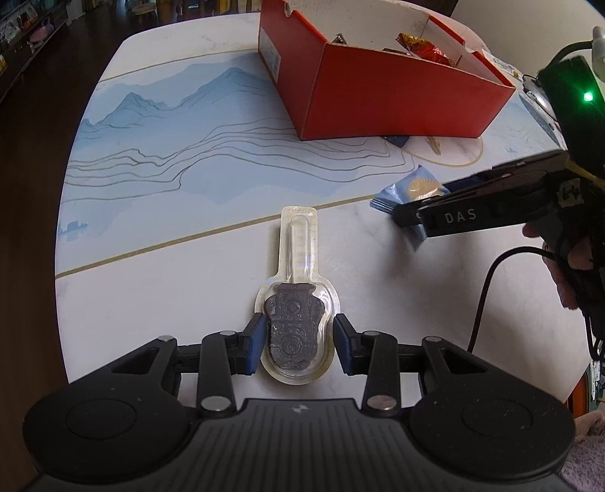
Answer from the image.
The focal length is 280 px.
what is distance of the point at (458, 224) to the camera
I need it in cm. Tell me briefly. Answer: It's about 14.5 cm away.
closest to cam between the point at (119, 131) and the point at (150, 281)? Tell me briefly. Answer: The point at (150, 281) is closest.
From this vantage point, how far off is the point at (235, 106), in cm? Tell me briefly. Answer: It's 27.2 cm away.
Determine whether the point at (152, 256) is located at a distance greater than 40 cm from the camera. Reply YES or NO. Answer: NO
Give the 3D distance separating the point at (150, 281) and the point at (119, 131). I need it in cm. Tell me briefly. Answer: 17.9 cm or so.
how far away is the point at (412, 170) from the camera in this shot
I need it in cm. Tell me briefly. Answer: Roughly 27.3 cm.
